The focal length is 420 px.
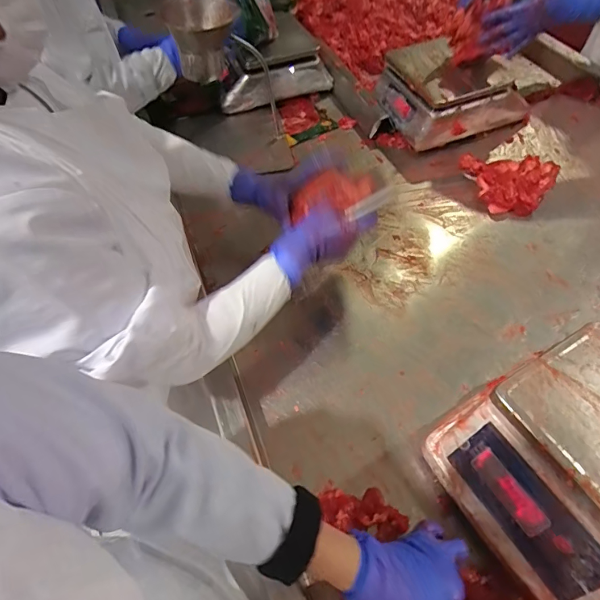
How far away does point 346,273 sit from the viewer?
28.55 inches

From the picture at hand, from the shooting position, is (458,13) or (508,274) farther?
(458,13)

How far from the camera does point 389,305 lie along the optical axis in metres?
0.688

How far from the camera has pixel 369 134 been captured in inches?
36.79

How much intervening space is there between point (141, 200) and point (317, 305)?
0.336 metres

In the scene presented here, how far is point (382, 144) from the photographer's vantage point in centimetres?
92.5

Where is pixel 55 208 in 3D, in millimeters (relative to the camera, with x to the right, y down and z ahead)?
(-207, -77, 360)

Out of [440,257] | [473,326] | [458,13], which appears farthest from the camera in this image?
[458,13]

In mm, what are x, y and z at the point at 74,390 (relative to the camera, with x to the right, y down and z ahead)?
(-152, 61, 286)

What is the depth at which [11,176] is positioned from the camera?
0.344 metres

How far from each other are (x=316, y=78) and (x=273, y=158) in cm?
27.1

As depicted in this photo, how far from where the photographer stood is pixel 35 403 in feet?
0.808

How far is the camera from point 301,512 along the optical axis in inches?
15.51

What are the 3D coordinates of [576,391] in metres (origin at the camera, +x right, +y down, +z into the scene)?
(0.284, 0.094, 0.437)

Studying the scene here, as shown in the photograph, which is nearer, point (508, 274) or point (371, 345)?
point (371, 345)

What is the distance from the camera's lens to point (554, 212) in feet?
2.573

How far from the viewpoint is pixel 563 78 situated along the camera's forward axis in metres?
1.008

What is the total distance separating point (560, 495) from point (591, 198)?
2.033 feet

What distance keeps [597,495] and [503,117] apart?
77.3 cm

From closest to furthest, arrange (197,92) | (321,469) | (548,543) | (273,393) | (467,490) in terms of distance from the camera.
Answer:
(548,543)
(467,490)
(321,469)
(273,393)
(197,92)

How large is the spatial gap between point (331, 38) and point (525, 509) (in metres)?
1.137

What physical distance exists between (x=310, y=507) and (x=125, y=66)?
0.801m

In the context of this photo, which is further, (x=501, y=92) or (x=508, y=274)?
(x=501, y=92)
